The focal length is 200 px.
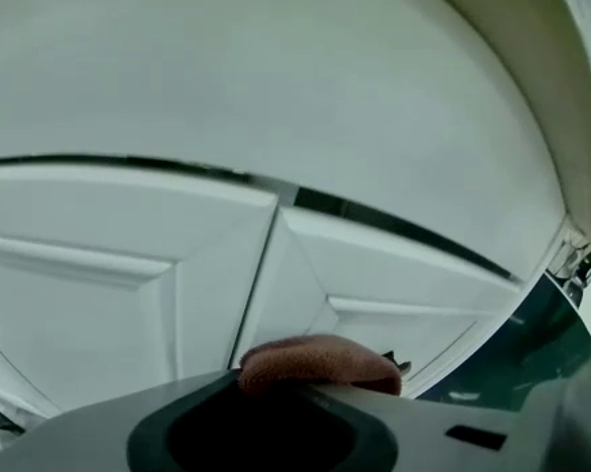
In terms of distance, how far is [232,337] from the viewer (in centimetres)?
8.8

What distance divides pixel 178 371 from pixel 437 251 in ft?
0.548

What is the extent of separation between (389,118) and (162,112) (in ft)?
0.231

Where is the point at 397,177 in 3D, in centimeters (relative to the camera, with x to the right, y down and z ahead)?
(3.9, -2.3, 7.6)

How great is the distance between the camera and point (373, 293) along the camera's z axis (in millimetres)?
101

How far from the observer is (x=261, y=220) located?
69mm

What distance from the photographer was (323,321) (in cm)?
10.3

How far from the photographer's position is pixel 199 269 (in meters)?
0.069

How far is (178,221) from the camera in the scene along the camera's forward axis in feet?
0.199

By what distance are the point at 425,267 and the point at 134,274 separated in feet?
0.450

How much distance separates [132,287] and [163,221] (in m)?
0.037

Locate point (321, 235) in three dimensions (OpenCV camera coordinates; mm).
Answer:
(10, 0, 77)

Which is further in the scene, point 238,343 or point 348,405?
point 238,343

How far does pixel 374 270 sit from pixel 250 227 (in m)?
0.060

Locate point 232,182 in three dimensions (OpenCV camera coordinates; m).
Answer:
(-0.020, -0.018, 0.066)

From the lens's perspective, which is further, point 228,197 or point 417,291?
point 417,291

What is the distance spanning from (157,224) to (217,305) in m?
0.042

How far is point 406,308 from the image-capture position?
0.116 m

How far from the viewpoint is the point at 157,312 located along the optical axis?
7.4cm

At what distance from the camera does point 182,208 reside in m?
0.060

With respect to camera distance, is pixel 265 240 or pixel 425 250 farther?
pixel 425 250
